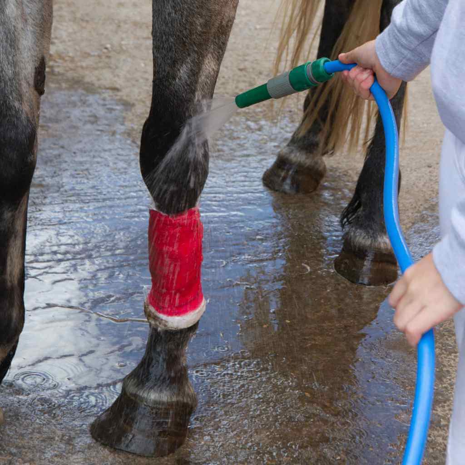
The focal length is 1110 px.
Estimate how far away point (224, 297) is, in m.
2.260
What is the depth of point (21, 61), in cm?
162.8
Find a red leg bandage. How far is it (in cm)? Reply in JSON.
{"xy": [175, 269], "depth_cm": 177.2}
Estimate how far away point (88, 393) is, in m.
1.931
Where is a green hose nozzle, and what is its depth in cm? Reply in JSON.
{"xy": [287, 83], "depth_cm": 171.6}
